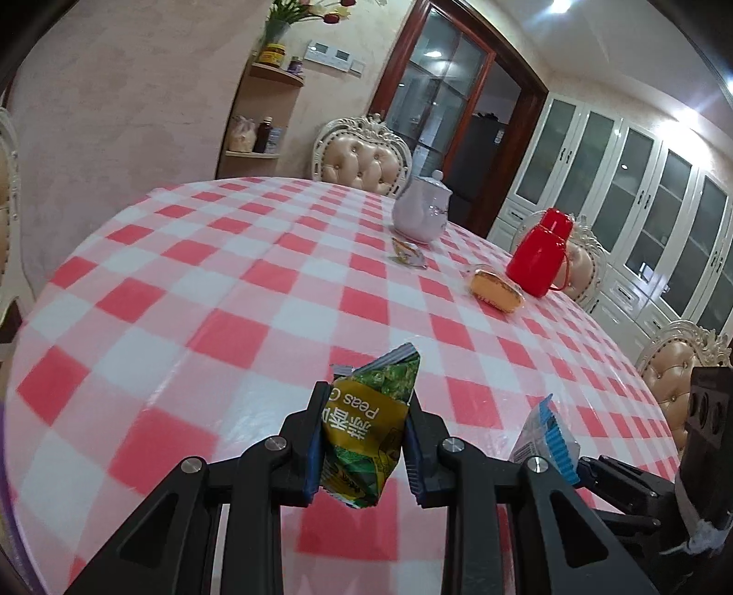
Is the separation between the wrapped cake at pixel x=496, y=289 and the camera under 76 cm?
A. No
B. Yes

B

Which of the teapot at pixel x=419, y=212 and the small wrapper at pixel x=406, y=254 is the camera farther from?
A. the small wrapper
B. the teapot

B

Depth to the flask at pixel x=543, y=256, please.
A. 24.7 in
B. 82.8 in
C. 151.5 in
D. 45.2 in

A

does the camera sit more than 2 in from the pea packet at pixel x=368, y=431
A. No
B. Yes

B

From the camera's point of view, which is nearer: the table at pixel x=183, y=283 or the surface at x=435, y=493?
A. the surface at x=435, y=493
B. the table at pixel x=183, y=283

A

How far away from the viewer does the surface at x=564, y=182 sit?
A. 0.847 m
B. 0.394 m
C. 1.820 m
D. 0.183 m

C

